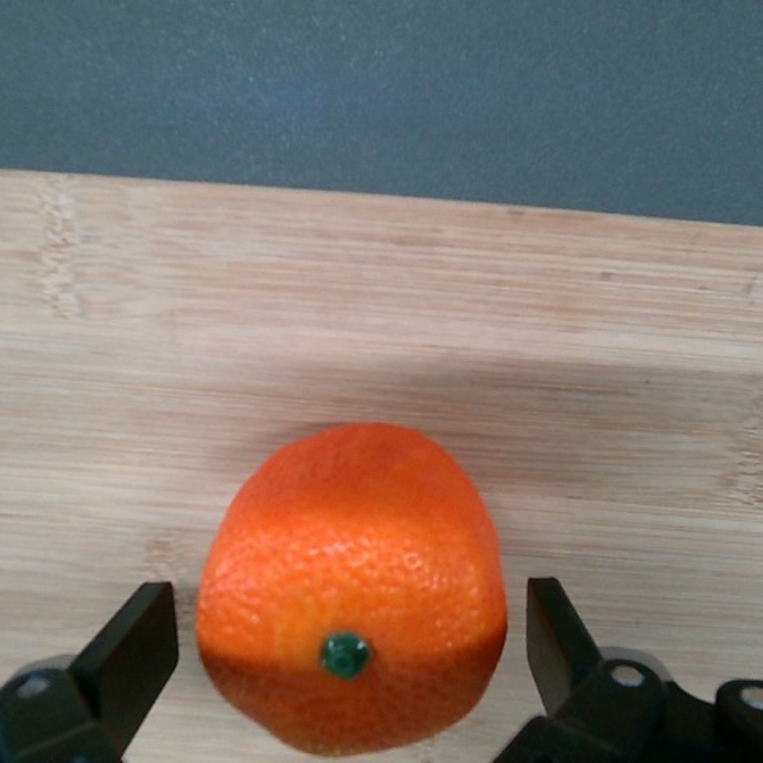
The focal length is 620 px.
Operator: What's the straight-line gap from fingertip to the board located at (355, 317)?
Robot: ~0.081 meters
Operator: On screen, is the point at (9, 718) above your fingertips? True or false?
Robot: False
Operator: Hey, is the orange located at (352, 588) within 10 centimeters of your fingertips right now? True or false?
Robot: True
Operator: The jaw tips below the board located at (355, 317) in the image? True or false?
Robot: True
